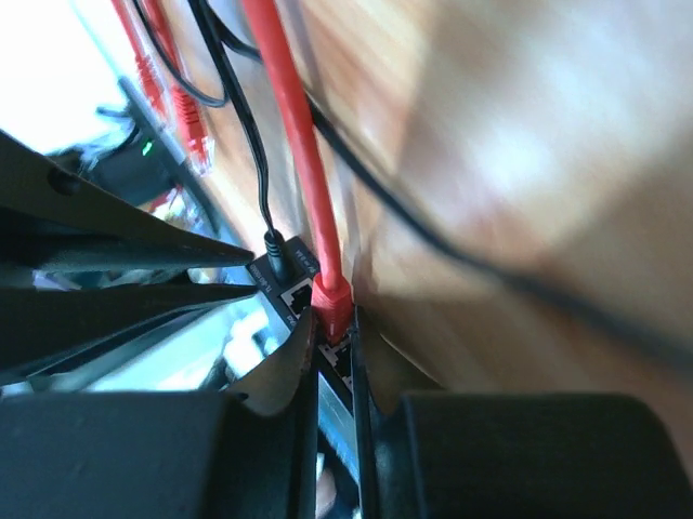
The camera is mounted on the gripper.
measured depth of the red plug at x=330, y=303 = 12.6 cm
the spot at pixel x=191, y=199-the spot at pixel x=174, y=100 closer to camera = the spot at pixel x=174, y=100
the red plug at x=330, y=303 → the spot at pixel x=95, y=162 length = 38.9 cm
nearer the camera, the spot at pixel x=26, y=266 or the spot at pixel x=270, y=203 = the spot at pixel x=26, y=266
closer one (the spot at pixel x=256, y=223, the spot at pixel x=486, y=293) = the spot at pixel x=486, y=293
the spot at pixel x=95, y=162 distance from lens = 41.2 cm
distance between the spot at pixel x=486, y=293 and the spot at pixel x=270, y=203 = 12.2 cm
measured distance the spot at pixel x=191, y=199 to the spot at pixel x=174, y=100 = 24.1 cm
